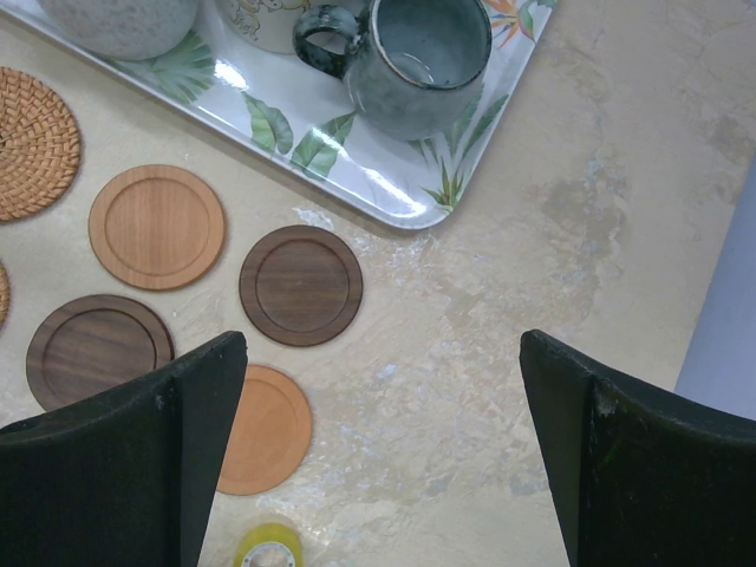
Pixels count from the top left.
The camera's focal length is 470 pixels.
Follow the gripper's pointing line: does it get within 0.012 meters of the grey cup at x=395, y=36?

no

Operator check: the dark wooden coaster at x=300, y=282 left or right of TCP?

It's left for the dark wooden coaster at x=300, y=282.

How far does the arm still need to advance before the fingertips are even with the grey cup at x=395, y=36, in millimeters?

That'd be 283 millimeters.

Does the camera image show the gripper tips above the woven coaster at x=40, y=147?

No.

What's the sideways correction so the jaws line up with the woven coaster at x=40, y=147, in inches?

It comes to 9.2 inches left.

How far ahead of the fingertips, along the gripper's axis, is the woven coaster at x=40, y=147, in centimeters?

About 19.1 centimeters.

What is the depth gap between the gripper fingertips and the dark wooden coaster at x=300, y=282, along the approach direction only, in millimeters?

That'd be 137 millimeters.

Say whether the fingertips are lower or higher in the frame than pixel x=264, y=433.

The fingertips are higher in the frame.

